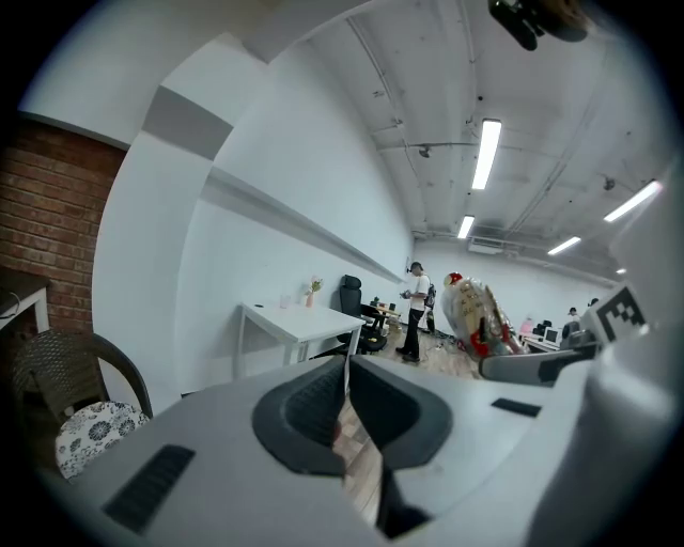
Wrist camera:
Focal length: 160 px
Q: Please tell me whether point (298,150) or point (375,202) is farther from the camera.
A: Probably point (375,202).
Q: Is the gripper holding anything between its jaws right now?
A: No, nothing
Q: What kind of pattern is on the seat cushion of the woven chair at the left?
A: Dark flowers on white
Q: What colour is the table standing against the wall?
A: White
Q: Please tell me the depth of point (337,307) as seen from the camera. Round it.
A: About 2.1 meters.
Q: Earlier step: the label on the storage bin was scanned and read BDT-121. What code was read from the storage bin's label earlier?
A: BDT-121
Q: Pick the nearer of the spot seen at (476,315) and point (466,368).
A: The nearer one is the spot seen at (476,315).
